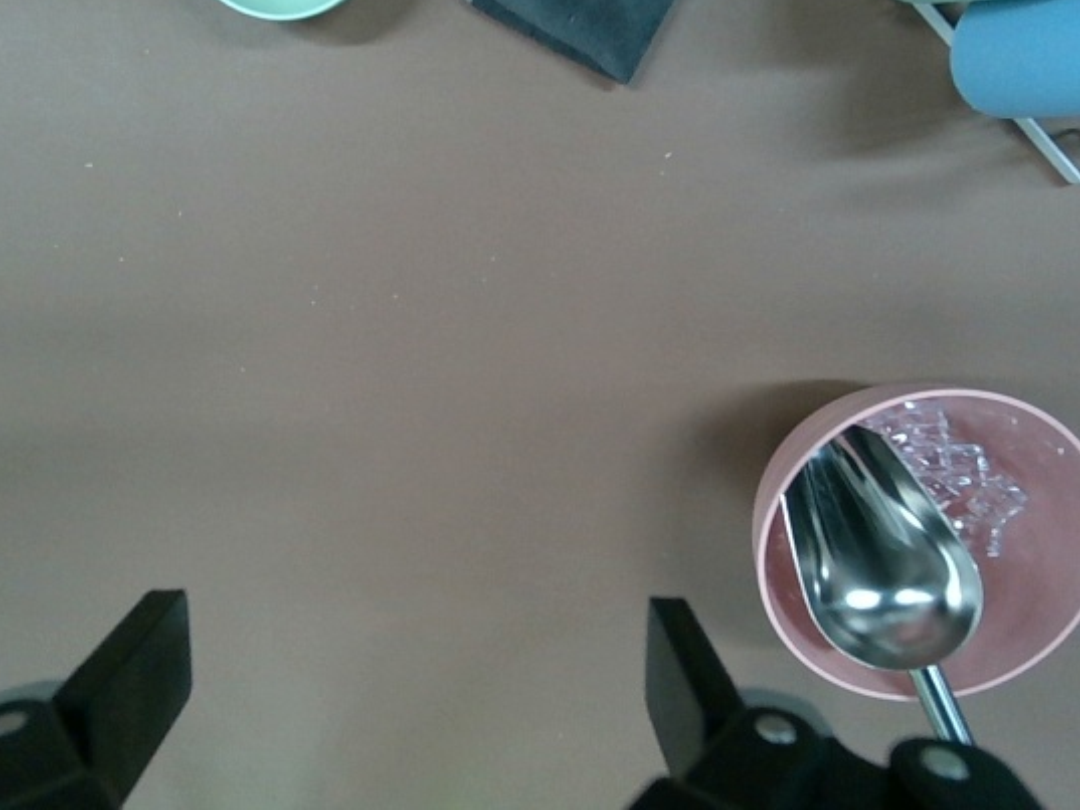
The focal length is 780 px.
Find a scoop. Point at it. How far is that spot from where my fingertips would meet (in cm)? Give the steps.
Where the fingertips would meet: at (424, 614), depth ≈ 16.4 cm
Scoop: at (893, 589), depth ≈ 45.2 cm
Ahead = object depth - fingertip depth = 45.2 - 16.4 = 28.8 cm
Right of the fingertips ≈ 25.6 cm
Down from the fingertips ≈ 9.2 cm
Total distance = sqrt(ahead^2 + right^2 + down^2) = sqrt(28.8^2 + 25.6^2 + 9.2^2) = 39.6 cm
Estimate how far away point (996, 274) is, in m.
0.49
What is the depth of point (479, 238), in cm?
50.3
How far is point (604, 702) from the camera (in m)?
0.58
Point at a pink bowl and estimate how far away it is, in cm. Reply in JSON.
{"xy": [1044, 577], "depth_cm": 47.3}
